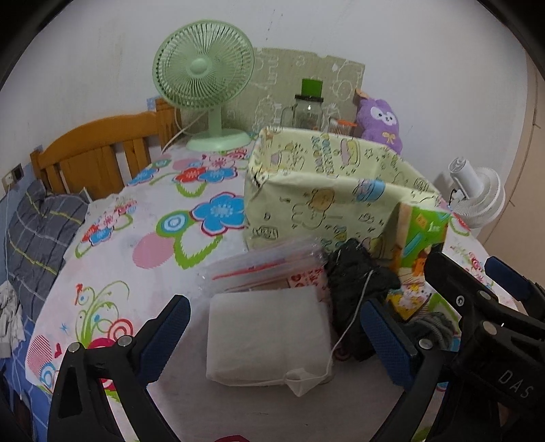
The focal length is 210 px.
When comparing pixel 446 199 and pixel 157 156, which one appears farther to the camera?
pixel 446 199

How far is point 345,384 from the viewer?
0.126 meters

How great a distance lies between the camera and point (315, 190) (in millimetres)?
158

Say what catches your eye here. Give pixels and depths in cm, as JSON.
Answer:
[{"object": "yellow cartoon-print fabric bin", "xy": [307, 217], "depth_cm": 17.9}, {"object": "white folded cloth pack", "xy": [269, 335], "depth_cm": 13.2}]

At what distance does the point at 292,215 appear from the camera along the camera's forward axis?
0.176 metres

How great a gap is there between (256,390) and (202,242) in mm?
165

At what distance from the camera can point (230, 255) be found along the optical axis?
219 mm

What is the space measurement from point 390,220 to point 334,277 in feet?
0.278

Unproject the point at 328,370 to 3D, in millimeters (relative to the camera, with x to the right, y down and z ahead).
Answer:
(35, 88, 115)

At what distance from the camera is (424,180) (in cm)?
18.6

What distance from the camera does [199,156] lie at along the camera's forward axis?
1.402ft

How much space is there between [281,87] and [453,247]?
0.589 metres

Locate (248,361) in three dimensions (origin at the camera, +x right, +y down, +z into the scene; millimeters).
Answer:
(-17, 82, 120)

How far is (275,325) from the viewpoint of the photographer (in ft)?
0.449

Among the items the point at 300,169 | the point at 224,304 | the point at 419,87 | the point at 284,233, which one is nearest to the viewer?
the point at 224,304

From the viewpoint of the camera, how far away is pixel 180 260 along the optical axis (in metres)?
0.208

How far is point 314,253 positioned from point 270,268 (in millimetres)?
39

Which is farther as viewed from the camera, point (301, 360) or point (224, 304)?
point (224, 304)
